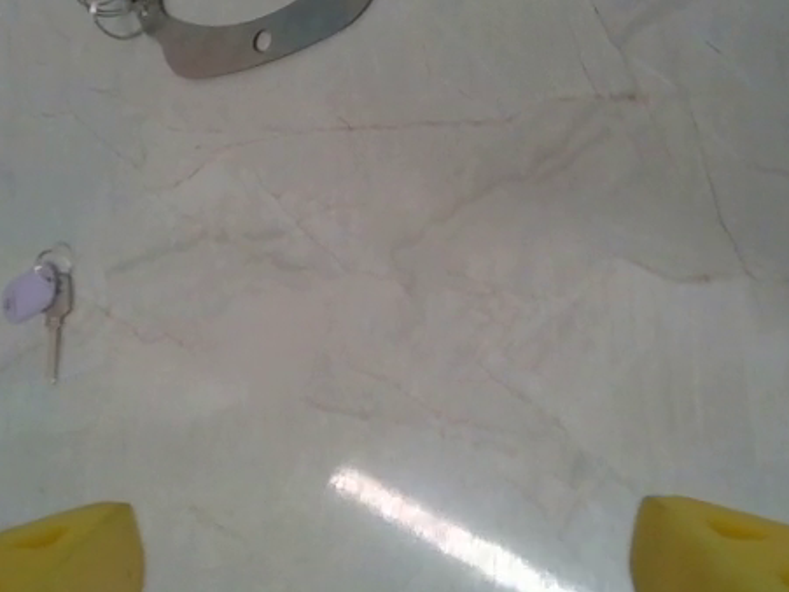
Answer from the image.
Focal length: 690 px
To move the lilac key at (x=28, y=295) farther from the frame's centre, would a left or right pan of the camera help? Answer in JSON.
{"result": "right"}

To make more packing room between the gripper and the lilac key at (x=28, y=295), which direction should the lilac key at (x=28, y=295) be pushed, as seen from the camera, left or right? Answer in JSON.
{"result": "left"}

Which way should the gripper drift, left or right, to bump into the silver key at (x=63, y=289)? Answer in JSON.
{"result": "left"}

